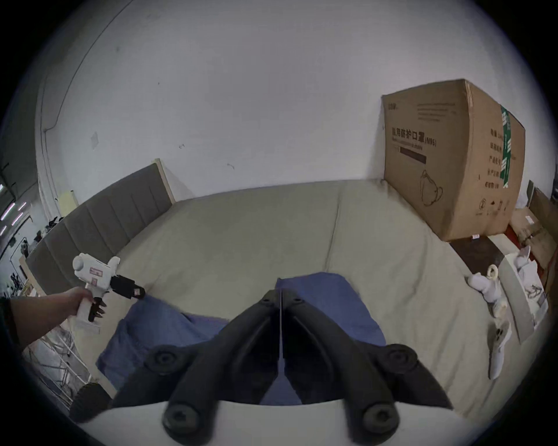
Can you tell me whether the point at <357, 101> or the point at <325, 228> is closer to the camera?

The point at <325, 228>

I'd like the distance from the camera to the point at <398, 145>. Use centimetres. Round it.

60 cm

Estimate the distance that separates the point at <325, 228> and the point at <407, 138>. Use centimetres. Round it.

55 cm

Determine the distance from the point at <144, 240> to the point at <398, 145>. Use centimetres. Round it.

138 cm

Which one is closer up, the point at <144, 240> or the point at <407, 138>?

The point at <407, 138>

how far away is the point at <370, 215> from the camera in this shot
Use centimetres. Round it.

54 cm

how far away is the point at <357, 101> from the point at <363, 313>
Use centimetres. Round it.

94 cm

